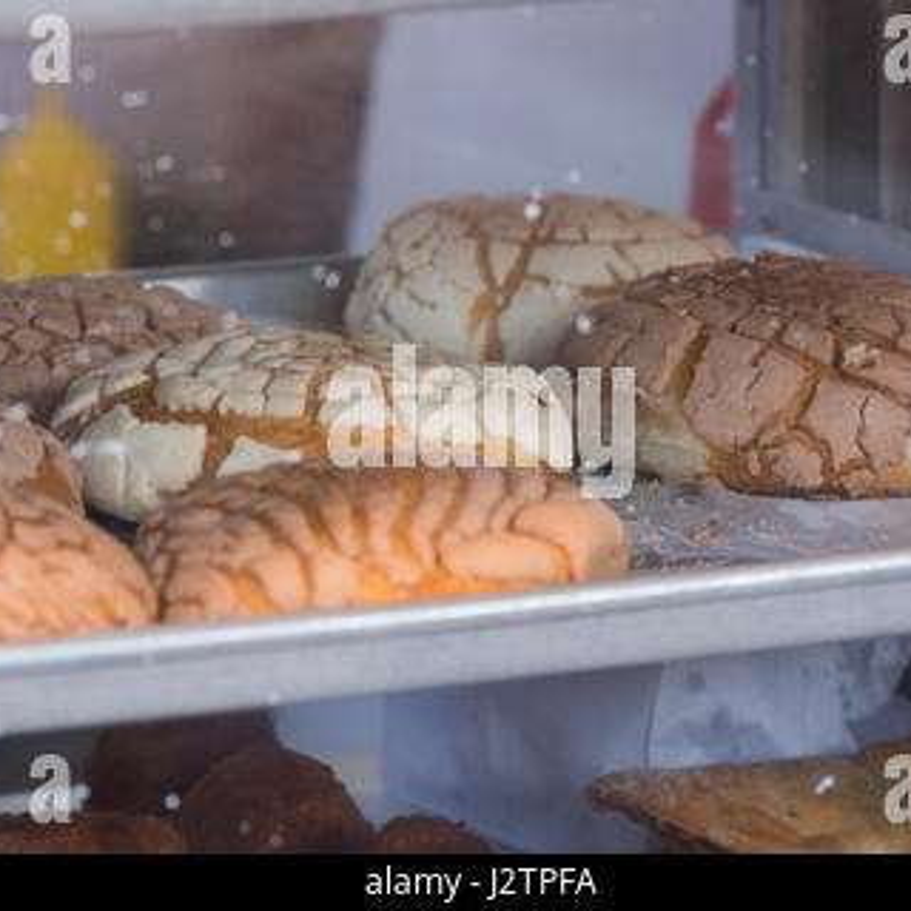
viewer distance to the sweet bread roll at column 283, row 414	0.65 meters
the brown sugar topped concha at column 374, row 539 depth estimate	0.59 meters
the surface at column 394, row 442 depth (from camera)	0.65 meters
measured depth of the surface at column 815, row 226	0.85 meters
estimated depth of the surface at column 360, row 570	0.59 meters
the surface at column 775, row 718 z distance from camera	0.66 meters
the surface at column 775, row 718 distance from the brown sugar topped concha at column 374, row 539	0.12 meters
